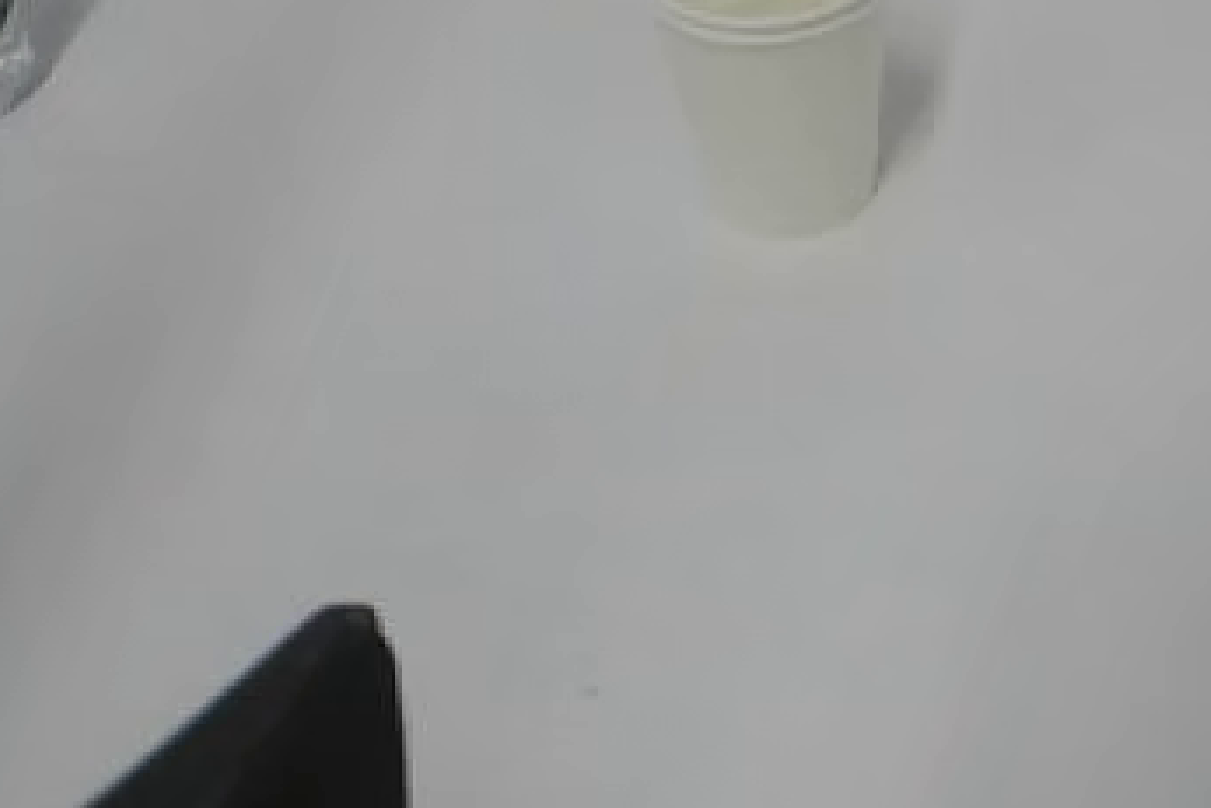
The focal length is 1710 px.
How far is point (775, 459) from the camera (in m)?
0.456
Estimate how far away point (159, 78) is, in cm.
59.0
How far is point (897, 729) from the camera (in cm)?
39.8
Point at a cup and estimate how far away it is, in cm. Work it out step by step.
Location: (775, 54)
Opposite edges: (676, 85), (882, 26)
Size in pixels = √((882 - 676)² + (85 - 26)²) = 214 px
Actual size ≈ 5.9 cm
Depth = focal length · actual size / size in pixels = 1710 · 5.9 / 214 = 47.1 cm
